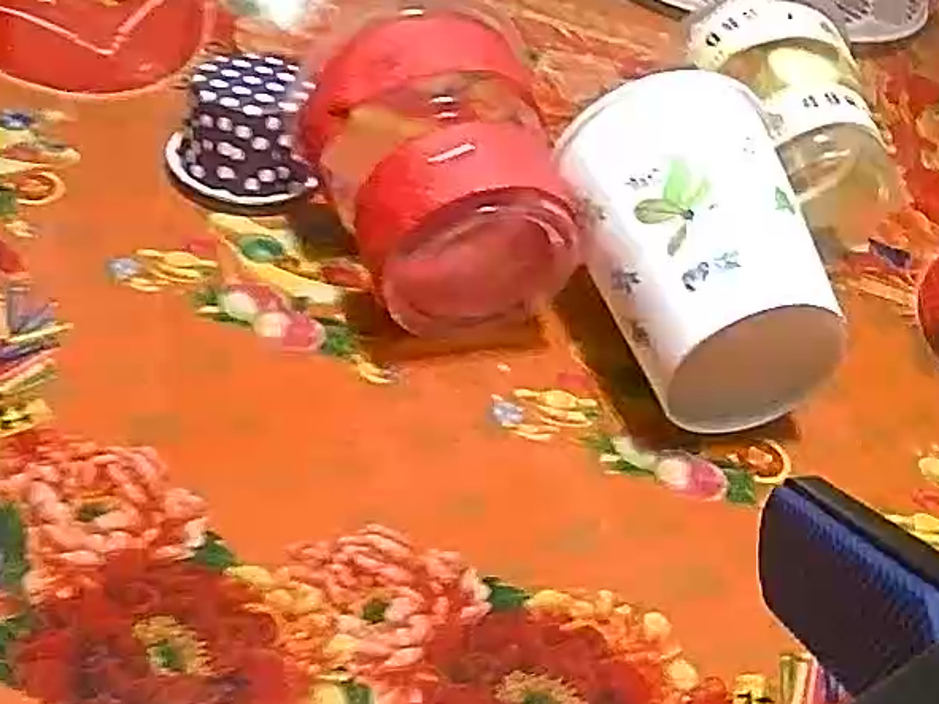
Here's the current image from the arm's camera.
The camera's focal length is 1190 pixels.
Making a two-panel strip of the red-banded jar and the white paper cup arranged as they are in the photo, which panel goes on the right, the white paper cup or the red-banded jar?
the white paper cup
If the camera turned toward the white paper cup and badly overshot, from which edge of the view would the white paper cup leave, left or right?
left
